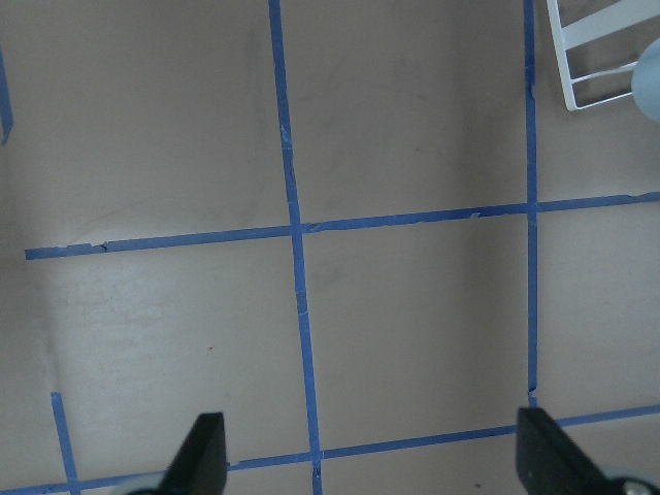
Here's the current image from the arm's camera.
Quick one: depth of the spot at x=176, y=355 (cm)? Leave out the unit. 47.4
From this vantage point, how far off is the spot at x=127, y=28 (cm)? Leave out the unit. 41.4
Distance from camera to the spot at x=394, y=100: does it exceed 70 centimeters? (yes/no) no
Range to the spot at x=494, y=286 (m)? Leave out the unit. 0.494
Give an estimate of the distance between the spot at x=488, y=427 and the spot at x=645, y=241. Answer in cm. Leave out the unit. 25.9
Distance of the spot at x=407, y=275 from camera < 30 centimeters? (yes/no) no
